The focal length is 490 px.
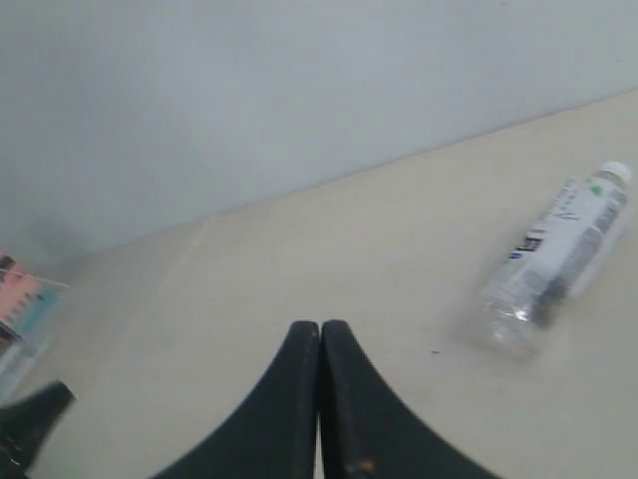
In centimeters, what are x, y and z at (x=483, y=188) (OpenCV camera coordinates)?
(21.6, -4.2, 63.9)

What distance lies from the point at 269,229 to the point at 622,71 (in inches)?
23.51

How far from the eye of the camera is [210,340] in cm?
75.2

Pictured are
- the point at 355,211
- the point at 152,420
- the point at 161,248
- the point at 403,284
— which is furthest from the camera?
the point at 161,248

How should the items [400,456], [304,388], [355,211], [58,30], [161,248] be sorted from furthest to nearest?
1. [161,248]
2. [58,30]
3. [355,211]
4. [304,388]
5. [400,456]

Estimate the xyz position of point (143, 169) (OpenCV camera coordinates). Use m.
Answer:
(-0.394, -0.116, 1.117)

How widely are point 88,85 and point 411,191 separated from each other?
27.04 inches

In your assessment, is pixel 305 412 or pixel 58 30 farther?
pixel 58 30

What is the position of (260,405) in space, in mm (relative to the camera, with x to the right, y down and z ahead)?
(-9, 30, 79)

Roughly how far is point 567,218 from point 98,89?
0.896 meters

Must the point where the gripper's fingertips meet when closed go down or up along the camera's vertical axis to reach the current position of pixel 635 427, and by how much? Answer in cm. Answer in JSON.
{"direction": "down", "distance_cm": 10.9}

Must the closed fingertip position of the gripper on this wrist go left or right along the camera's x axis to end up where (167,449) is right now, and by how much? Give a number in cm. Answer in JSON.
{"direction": "left", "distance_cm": 18.9}

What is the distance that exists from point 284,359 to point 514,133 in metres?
0.676

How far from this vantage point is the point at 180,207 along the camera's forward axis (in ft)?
3.842

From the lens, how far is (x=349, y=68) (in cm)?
74.7

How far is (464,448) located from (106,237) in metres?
1.240

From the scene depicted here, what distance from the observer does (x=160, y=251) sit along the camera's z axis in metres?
1.176

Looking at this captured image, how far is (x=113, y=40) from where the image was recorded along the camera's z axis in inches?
34.65

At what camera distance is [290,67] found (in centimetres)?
78.5

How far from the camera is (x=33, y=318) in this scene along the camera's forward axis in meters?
1.289

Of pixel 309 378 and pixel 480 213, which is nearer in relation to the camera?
pixel 309 378

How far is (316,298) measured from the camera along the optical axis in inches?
26.55

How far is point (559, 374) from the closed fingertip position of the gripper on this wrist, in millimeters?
351

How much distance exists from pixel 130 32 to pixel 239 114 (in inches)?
8.93

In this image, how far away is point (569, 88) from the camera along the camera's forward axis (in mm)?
647

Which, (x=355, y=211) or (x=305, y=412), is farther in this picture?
(x=355, y=211)

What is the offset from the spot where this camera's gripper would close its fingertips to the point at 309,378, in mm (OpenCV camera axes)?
(-3, -5, -31)
